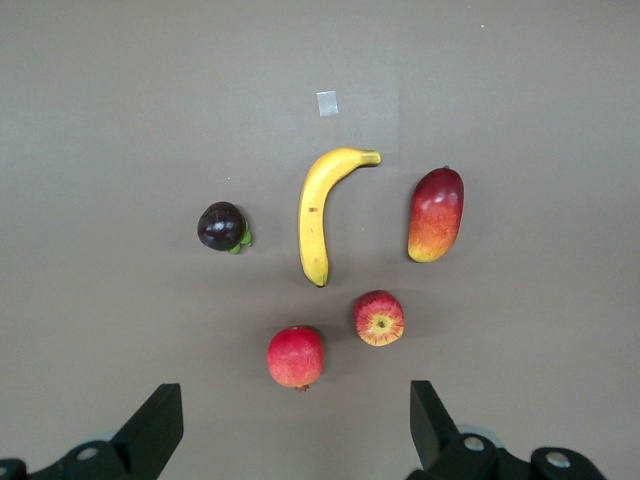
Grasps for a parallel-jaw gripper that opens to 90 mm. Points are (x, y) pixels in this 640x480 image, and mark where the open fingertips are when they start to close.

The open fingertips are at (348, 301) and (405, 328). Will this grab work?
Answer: Yes

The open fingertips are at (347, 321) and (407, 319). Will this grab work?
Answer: Yes

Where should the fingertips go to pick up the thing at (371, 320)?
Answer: [[347, 323], [408, 305]]

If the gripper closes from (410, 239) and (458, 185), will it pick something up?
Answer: No

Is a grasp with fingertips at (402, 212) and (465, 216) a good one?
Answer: Yes

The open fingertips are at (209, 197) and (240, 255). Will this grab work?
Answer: Yes

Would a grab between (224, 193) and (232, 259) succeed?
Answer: Yes

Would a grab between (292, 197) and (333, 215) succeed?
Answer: Yes

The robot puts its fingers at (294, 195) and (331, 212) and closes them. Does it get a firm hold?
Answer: Yes

